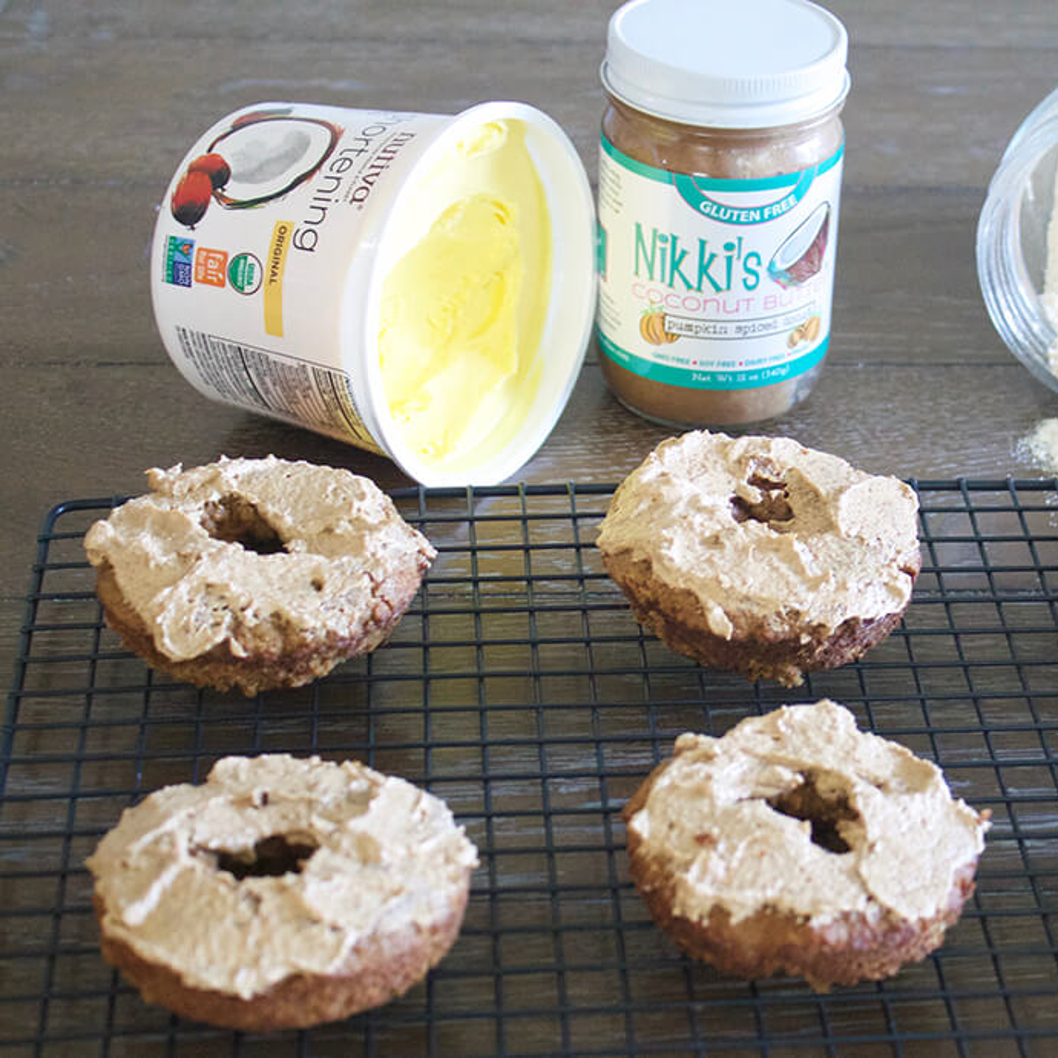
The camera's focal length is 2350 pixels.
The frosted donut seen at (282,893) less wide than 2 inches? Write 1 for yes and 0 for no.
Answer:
0
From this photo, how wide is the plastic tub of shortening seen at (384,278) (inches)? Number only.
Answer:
4.4
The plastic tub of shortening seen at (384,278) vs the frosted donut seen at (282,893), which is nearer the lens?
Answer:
frosted donut
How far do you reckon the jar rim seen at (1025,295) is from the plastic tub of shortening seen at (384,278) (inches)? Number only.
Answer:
7.9
